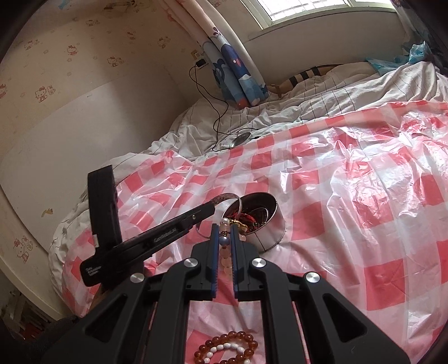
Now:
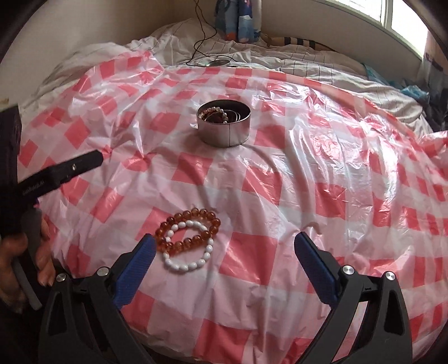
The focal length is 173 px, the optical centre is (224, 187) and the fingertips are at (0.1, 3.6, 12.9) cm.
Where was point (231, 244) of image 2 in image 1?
out of view
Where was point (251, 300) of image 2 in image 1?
out of view
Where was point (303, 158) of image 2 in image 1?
[348, 237]
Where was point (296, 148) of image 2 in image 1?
[339, 227]
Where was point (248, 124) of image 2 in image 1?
[281, 216]
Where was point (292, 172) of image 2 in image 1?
[337, 263]
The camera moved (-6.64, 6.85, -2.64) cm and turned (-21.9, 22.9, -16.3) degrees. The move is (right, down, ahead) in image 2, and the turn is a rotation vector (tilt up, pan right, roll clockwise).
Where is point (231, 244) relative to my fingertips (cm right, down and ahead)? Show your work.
Match in image 1: out of view, so can't triangulate
Estimated depth ≈ 19.1 cm
Right of the camera ≈ 0.8 cm
Down from the camera ≈ 6.5 cm
Offset = (right, down, depth) - fingertips = (0.8, 6.5, 19.1) - (0.1, 3.6, 12.9) = (0.7, 2.9, 6.2) cm
Is that point where the fingertips would close? no
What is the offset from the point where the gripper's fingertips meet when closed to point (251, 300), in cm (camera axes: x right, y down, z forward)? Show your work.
Match in image 1: out of view, so can't triangulate
Estimated depth ≈ 15.1 cm
Right of the camera ≈ 2.8 cm
Down from the camera ≈ 11.7 cm
Offset = (right, down, depth) - fingertips = (2.8, 11.7, 15.1) - (0.1, 3.6, 12.9) = (2.7, 8.1, 2.2) cm
Is that point where the fingertips would close? no
